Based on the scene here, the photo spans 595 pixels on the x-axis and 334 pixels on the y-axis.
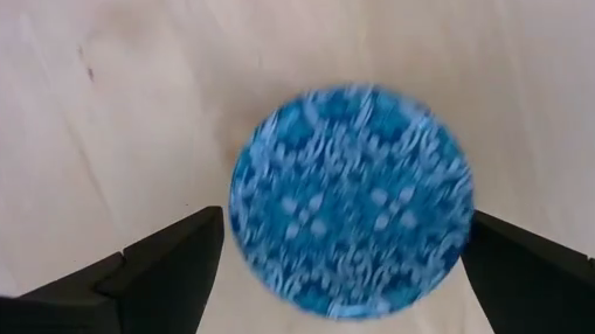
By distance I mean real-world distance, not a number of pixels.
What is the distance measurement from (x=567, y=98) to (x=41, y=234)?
7.73 inches

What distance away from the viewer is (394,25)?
12.5cm

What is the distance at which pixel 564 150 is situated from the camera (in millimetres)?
128

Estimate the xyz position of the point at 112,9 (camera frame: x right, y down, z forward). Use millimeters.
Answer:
(-64, -54, 130)

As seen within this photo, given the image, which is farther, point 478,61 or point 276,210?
point 478,61

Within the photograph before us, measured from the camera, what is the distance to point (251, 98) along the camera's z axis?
13.2 cm

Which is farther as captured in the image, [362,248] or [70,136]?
[70,136]

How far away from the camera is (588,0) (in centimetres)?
12.0

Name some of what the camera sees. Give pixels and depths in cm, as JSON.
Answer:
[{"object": "blue patterned disc", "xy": [350, 201], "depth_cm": 9.5}]

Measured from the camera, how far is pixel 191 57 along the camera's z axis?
0.131 meters

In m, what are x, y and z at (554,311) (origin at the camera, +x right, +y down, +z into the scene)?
(0.048, 0.027, 0.070)

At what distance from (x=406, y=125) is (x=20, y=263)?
0.152 m

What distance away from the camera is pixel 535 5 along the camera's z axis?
0.121 m

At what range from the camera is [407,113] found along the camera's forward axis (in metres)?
0.091

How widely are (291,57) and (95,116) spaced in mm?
74

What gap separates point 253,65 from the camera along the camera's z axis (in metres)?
0.130

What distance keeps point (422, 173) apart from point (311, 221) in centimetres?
3.0

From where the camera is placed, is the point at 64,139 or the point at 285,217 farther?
the point at 64,139
